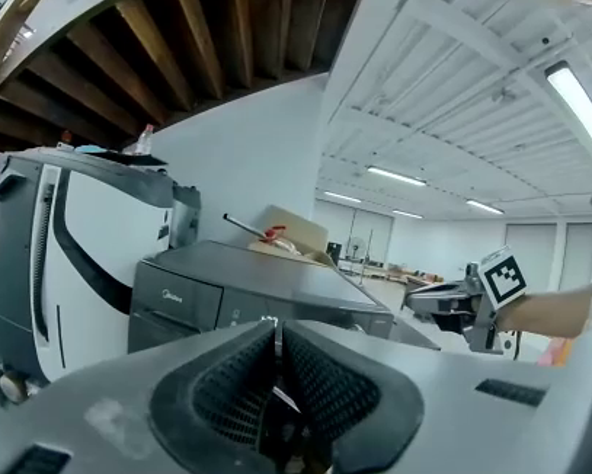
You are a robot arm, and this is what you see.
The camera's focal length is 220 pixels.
Query: Depth of the point at (301, 170) from the viewer?
A) 7.07 m B) 3.63 m C) 13.76 m D) 1.86 m
Result: D
Query: In this picture, how far from the camera is the point at (444, 121)?
A) 1.19 m B) 6.84 m C) 2.13 m D) 3.82 m
Result: C
Query: If I'm looking through this camera, how far away is the point at (280, 159)?
A) 0.90 m B) 1.80 m C) 3.59 m
Result: B
Query: I need the actual distance from the point at (234, 143) to the point at (301, 170), not the on-screen one.
A) 0.63 m B) 0.29 m
Result: A
Query: Guess how far the point at (234, 143) is from the lens.
A) 0.39 m B) 0.82 m C) 1.70 m D) 0.19 m
Result: C
Query: Distance between the point at (444, 121) and the point at (280, 159) please
A) 3.68 m B) 2.02 m
Result: B
